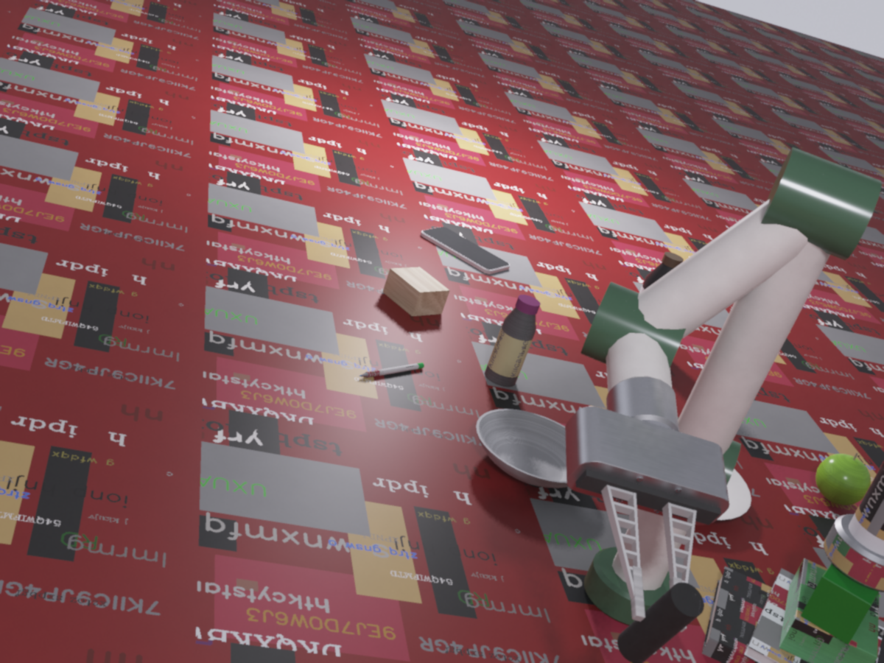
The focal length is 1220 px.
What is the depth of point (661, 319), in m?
1.025
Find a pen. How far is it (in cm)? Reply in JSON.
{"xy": [393, 370], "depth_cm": 151.6}
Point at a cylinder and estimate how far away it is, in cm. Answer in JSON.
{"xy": [661, 622], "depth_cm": 85.3}
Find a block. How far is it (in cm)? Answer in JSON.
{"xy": [415, 291], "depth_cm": 168.0}
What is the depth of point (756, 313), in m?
1.032
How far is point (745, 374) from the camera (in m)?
1.067
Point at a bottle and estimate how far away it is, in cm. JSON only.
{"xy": [513, 342], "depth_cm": 155.8}
